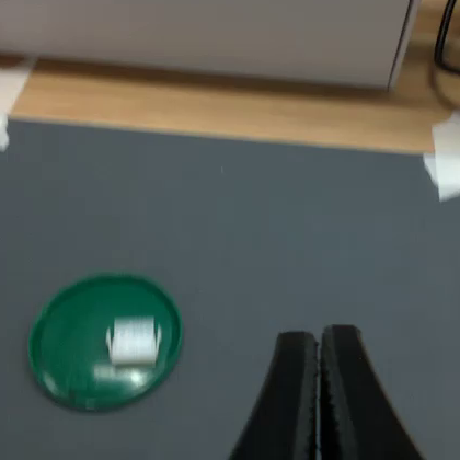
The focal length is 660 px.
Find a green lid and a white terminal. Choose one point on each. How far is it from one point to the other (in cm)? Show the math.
Green lid: pixel (105, 342), depth ~ 39.6 cm
White terminal: pixel (131, 340), depth ~ 39.4 cm
Difference across the image ~ 1.6 cm
Depth difference = 39.6 - 39.4 = 0.2 cm
Total distance = sqrt(difference across the image**2 + depth difference**2) = sqrt(1.6**2 + 0.2**2) = 1.6 cm
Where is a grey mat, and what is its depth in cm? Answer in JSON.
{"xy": [298, 231], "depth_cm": 45.9}
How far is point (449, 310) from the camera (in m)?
0.43
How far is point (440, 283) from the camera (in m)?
0.44
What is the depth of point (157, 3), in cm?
50.9
